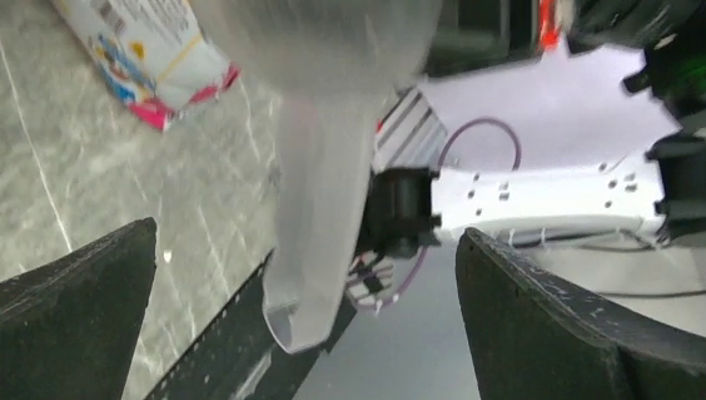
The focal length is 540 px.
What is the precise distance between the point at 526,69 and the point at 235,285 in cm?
46.8

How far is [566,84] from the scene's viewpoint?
2.302 feet

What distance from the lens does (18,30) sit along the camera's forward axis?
43.0 centimetres

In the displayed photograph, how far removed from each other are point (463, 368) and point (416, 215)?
1.094ft

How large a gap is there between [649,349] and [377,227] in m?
0.468

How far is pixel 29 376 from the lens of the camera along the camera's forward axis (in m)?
0.085

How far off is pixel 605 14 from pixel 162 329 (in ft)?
1.366

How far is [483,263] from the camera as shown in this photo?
12.7cm

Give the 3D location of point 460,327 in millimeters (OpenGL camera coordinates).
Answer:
(148, -177, -771)

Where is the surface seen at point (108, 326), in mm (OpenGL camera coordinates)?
(-53, -27, -115)

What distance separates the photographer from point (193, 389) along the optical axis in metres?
0.478

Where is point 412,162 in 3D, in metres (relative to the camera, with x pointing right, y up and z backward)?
(0.084, 0.054, -0.773)

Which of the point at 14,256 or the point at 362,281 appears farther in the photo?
the point at 362,281

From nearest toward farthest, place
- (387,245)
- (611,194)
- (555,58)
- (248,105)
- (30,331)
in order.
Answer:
(30,331) < (611,194) < (387,245) < (248,105) < (555,58)

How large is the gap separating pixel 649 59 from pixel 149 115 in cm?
39.5

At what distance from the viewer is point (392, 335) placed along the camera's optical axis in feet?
2.198

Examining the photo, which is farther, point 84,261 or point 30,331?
point 84,261

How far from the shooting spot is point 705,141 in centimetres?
44.4

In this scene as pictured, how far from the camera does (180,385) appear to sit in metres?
0.470

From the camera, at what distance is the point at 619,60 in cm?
65.2

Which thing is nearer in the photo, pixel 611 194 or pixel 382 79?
pixel 382 79

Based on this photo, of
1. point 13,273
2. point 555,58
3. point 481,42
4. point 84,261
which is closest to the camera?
point 84,261
